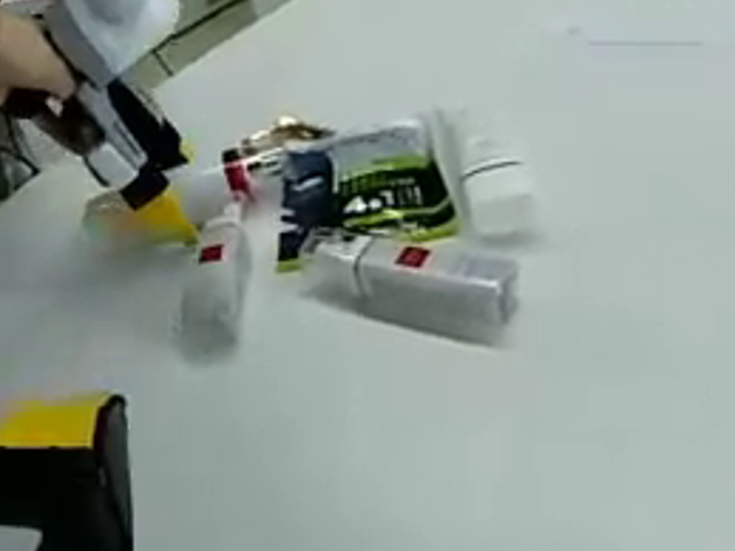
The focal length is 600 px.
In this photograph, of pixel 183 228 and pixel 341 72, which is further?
pixel 341 72

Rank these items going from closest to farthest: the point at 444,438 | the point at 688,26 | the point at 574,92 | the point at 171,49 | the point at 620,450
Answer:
the point at 620,450 → the point at 444,438 → the point at 574,92 → the point at 688,26 → the point at 171,49

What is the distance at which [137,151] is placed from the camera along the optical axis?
1.218 feet

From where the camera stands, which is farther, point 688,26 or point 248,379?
point 688,26

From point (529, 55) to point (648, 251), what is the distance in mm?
302

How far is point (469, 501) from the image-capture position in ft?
0.78

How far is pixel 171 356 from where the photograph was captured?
1.128ft

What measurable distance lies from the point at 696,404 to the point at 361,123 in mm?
366

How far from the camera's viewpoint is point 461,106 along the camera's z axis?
492 millimetres

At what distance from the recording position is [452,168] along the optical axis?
0.41 metres

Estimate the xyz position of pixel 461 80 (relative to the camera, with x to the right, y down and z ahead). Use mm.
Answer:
(86, -179, 530)

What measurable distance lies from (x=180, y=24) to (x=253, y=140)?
3.53 metres

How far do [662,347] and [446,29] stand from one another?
1.623 feet

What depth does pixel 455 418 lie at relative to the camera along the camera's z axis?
270 mm

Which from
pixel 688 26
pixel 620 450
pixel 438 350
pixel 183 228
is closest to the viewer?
pixel 620 450

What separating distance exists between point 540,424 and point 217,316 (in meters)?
0.18

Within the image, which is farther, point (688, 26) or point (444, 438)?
point (688, 26)

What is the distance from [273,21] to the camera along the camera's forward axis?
0.83 meters

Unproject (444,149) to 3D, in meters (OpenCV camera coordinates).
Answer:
(0.056, -0.092, 0.431)

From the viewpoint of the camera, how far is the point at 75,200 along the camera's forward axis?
0.53 meters

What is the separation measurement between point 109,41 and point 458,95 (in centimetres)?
30.5

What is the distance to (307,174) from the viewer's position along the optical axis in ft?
1.50

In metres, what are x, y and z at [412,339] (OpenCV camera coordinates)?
(0.023, 0.034, 0.313)
